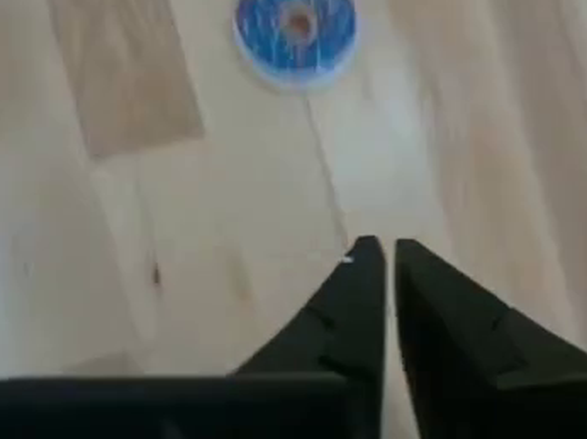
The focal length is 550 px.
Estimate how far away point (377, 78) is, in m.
0.23
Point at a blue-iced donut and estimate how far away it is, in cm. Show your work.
Pixel: (294, 9)
Endpoints: (234, 24), (357, 24)
Apparent size = 357 - 234 = 123 px
Actual size ≈ 4.7 cm
Depth = focal length · actual size / apparent size = 550 · 4.7 / 123 = 21.0 cm
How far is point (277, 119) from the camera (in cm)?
22.6
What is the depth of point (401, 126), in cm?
23.4
